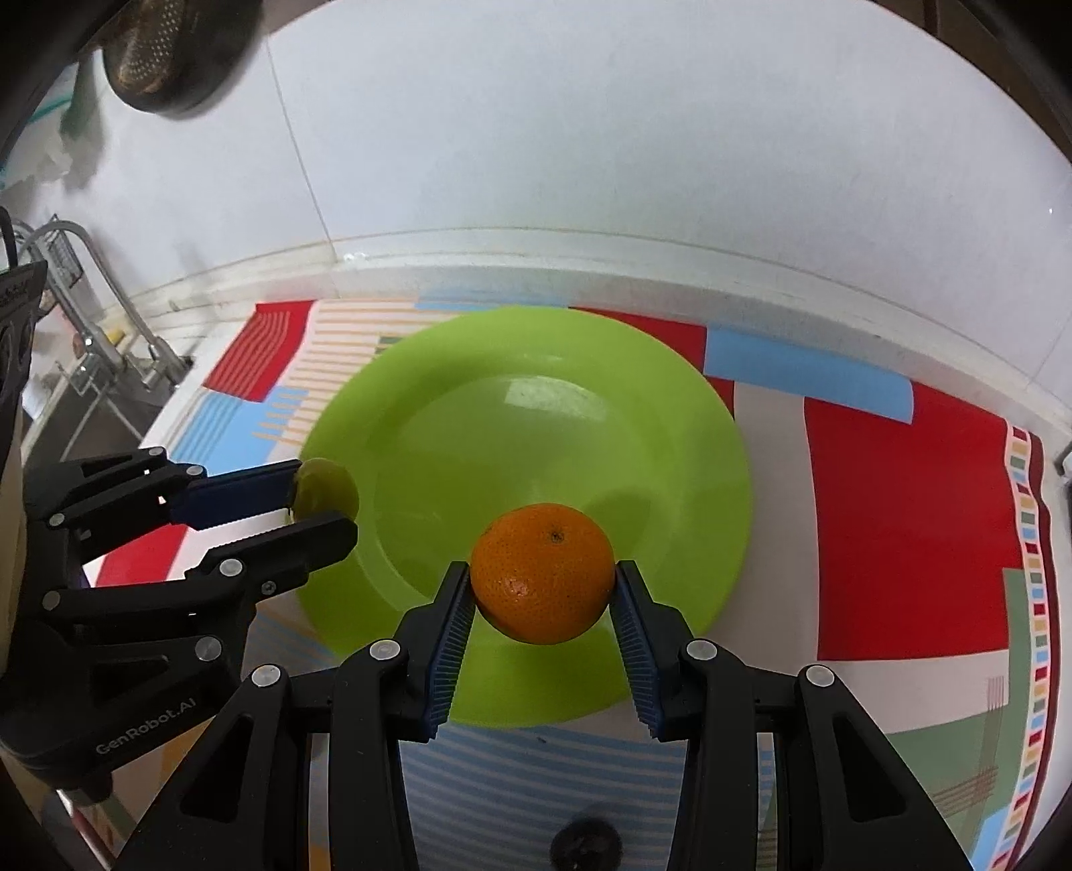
Prompt: If the robot exchanged the positions of the large orange seen at (541, 567) and the green fruit seen at (325, 485), would the large orange seen at (541, 567) appear on the left or right of the green fruit seen at (325, 485)?
(A) left (B) right
Response: A

Prompt: Which side of the large orange seen at (541, 567) needs a block so the green fruit seen at (325, 485) can't slide sideways into it, right or left, from the camera's view?
(A) right (B) left
Response: B

